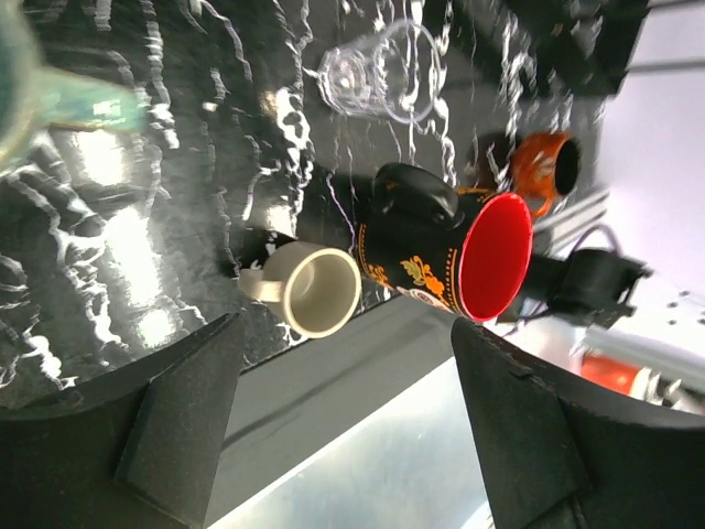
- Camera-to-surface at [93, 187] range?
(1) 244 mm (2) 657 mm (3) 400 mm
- 1
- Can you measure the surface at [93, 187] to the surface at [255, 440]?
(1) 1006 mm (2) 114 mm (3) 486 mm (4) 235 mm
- 4
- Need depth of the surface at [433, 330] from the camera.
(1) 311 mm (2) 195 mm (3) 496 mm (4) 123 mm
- 3
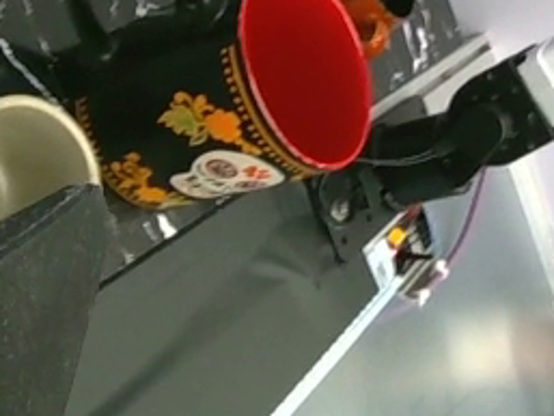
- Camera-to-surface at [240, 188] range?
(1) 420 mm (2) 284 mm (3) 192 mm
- 1
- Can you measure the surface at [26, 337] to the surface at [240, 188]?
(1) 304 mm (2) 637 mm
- 1
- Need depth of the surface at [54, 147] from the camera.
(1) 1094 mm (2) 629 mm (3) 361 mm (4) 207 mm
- 3
